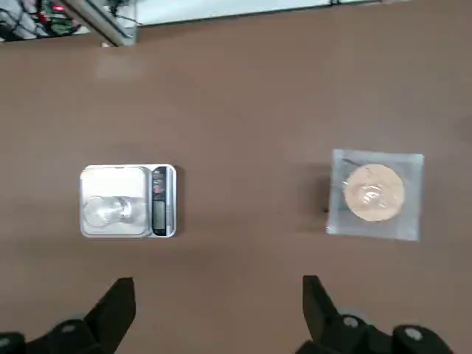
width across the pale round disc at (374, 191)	8.4cm
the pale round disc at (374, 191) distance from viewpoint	40.8cm
